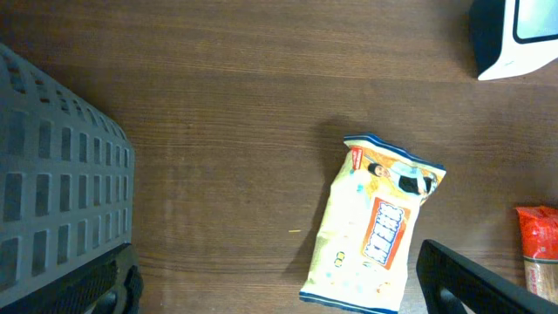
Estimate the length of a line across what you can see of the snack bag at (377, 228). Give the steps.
Real span ≈ 10.8 cm
Opposite edges: (324, 213), (410, 238)
Span in pixels = sqrt((410 - 324)^2 + (238 - 213)^2) = 90 px
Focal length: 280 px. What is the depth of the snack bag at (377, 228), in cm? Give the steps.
Distance from the camera = focal length * real span / span in pixels = 280 * 10.8 / 90 = 33.6 cm
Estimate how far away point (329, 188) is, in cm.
38.2
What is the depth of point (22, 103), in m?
0.157
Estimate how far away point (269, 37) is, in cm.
39.9
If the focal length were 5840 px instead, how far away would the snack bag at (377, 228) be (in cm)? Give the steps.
Distance from the camera = focal length * real span / span in pixels = 5840 * 10.8 / 90 = 700.8 cm
